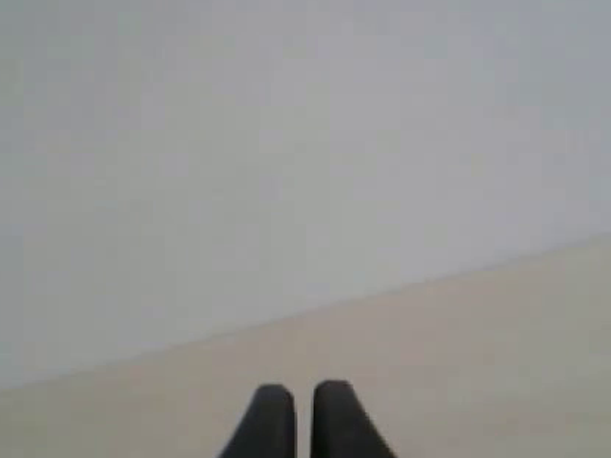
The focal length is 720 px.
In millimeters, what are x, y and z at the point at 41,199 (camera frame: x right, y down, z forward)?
(-246, -27, 680)

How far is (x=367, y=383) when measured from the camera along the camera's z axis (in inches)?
22.63

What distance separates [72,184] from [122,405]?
0.209 meters

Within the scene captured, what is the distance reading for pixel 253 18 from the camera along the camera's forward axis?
0.615m

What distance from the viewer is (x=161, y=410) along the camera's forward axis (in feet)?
2.096

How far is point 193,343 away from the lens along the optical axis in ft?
2.409

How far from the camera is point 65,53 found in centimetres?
63.0

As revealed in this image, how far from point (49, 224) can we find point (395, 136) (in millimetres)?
334

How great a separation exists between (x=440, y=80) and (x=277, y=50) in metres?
0.143

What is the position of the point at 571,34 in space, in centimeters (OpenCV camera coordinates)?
(22.3, -16.2, 61.5)

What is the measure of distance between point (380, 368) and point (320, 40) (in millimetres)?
280

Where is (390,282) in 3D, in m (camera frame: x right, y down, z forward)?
(0.083, 0.052, 0.702)

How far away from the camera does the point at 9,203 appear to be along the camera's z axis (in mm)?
682

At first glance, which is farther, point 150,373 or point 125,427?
point 150,373

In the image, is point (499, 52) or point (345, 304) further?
point (345, 304)

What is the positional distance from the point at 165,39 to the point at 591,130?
37.8cm

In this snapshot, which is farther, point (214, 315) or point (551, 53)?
point (214, 315)

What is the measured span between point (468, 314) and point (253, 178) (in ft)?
0.746

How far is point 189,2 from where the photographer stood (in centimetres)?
61.1

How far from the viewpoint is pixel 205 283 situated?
2.322 ft

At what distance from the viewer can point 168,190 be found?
67.3cm
